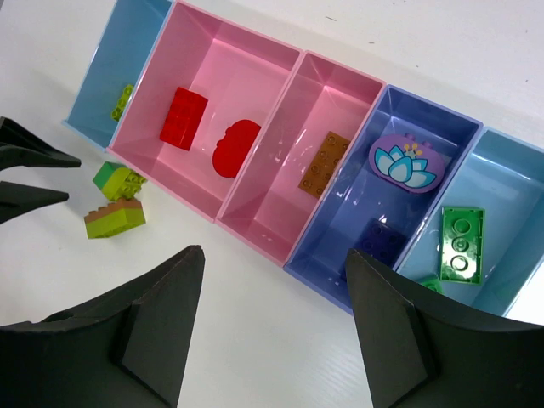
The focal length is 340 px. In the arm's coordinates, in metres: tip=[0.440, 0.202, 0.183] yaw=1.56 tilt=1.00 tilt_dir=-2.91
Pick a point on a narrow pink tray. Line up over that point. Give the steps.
Narrow pink tray: at (267, 212)
Spot straight below the gripper: (341, 247)
Offset right in the image ≈ -0.077 m
Offset up in the image ≈ 0.038 m
Image right, in the arm's axes = (cos(yaw), sin(yaw)) = (cos(1.56), sin(1.56)) = (0.011, 1.000)
Image up, in the arm's axes = (-sin(yaw), cos(yaw)) = (-1.000, 0.011)
Move = offset right × image right + offset up × image up = -0.077 × (0.011, 1.000) + 0.038 × (-1.000, 0.011) = (-0.039, -0.077) m
Goal = tip + move = (0.440, 0.202) + (-0.039, -0.077) = (0.401, 0.125) m
Distance to move = √((-0.039)² + (-0.077)²) = 0.086 m
Lined up before moving (within 0.02 m)? 0.086 ≥ 0.02, so no
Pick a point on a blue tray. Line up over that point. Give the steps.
Blue tray: at (359, 199)
Spot straight below the gripper: (341, 247)
Offset right in the image ≈ 0.019 m
Offset up in the image ≈ 0.046 m
Image right, in the arm's axes = (cos(yaw), sin(yaw)) = (cos(1.56), sin(1.56)) = (0.011, 1.000)
Image up, in the arm's axes = (-sin(yaw), cos(yaw)) = (-1.000, 0.011)
Move = offset right × image right + offset up × image up = 0.019 × (0.011, 1.000) + 0.046 × (-1.000, 0.011) = (-0.046, 0.020) m
Goal = tip + move = (0.440, 0.202) + (-0.046, 0.020) = (0.394, 0.222) m
Distance to move = √((-0.046)² + 0.020²) = 0.050 m
Lined up before moving (within 0.02 m)? 0.050 ≥ 0.02, so no
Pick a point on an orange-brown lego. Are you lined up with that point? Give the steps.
Orange-brown lego: at (314, 182)
Spot straight below the gripper: (341, 247)
Offset right in the image ≈ -0.023 m
Offset up in the image ≈ 0.065 m
Image right, in the arm's axes = (cos(yaw), sin(yaw)) = (cos(1.56), sin(1.56)) = (0.011, 1.000)
Image up, in the arm's axes = (-sin(yaw), cos(yaw)) = (-1.000, 0.011)
Move = offset right × image right + offset up × image up = -0.023 × (0.011, 1.000) + 0.065 × (-1.000, 0.011) = (-0.065, -0.022) m
Goal = tip + move = (0.440, 0.202) + (-0.065, -0.022) = (0.375, 0.180) m
Distance to move = √((-0.065)² + (-0.022)²) = 0.069 m
Lined up (within 0.02 m)? 0.069 ≥ 0.02, so no
